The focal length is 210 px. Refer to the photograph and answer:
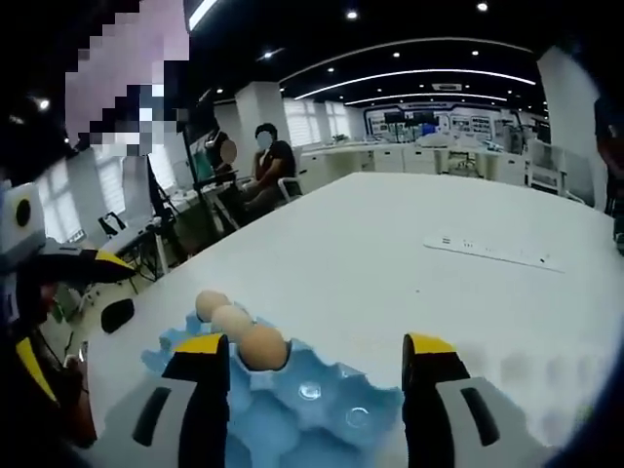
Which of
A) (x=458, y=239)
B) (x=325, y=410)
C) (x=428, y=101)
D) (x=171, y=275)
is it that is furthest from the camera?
(x=428, y=101)

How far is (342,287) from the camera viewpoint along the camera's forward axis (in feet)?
0.88

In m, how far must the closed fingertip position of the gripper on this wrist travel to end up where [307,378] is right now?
0.06

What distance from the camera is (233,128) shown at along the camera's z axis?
13.377 feet

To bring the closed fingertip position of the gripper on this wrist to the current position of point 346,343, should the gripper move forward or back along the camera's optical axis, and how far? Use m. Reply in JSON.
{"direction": "forward", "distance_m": 0.060}

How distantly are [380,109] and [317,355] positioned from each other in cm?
691.5

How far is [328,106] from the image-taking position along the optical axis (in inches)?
218.87

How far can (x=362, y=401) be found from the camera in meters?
0.11

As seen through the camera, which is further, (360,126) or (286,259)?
(360,126)

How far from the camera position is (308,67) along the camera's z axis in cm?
311.2

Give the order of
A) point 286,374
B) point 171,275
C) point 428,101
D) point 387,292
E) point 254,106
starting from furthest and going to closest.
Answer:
point 428,101, point 254,106, point 171,275, point 387,292, point 286,374

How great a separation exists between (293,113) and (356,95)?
221.3cm

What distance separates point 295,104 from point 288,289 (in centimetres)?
611.9

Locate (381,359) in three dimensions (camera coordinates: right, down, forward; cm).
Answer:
(6.1, 10.9, 16.2)

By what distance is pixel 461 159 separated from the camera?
3936 mm

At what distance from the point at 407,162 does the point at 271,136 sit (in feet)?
5.20

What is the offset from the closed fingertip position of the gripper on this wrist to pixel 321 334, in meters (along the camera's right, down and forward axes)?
(-0.005, 0.044, 0.076)

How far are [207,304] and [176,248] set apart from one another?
1.694 ft

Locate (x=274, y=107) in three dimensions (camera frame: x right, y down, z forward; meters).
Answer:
(-0.873, -2.846, 3.651)

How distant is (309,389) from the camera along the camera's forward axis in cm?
12.6

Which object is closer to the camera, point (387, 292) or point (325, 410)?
point (325, 410)

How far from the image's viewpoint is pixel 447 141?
6.535ft

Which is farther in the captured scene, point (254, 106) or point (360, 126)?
point (360, 126)

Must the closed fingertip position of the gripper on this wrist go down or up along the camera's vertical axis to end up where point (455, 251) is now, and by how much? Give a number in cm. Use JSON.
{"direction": "up", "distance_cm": 4.0}

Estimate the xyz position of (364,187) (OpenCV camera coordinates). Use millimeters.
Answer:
(173, -192, 702)

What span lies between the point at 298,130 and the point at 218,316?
5.96 m

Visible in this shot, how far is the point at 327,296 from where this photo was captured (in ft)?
0.84
